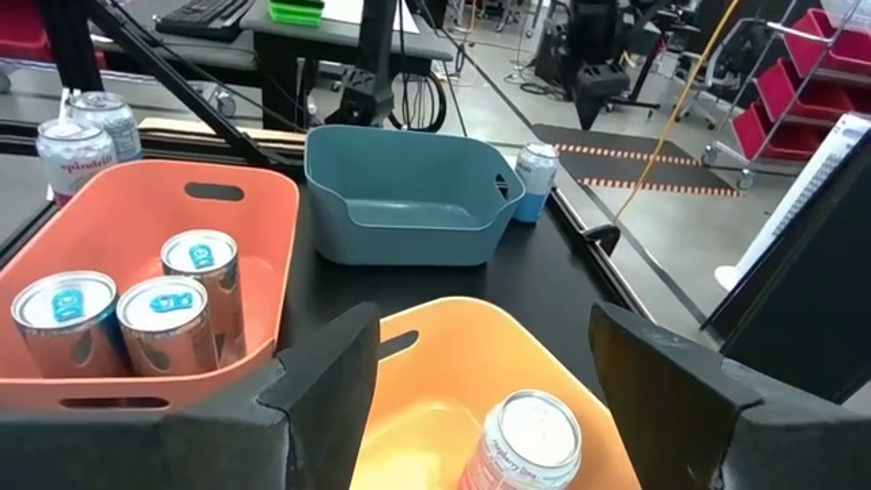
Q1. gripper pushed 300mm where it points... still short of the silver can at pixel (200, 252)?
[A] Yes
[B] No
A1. B

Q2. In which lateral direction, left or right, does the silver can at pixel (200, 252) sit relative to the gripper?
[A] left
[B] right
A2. A

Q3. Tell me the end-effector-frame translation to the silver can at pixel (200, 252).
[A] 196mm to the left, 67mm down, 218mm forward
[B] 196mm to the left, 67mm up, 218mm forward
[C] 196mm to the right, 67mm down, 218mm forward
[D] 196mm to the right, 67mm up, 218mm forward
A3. A

